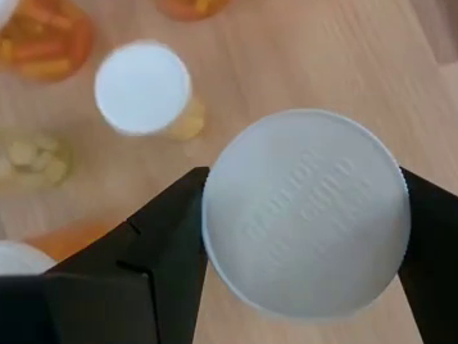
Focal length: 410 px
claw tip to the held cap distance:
2 cm
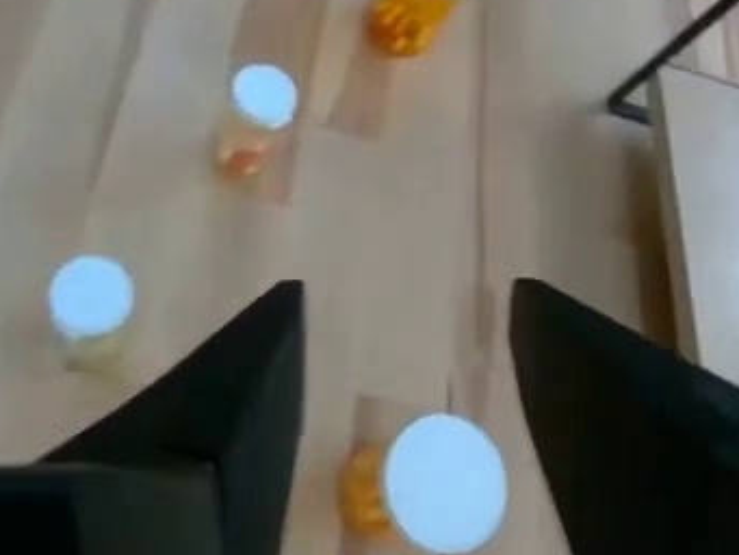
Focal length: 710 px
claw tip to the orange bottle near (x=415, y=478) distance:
15 cm
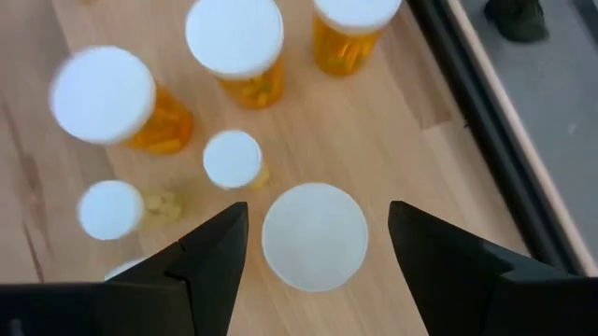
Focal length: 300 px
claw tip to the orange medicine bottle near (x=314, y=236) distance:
2 cm
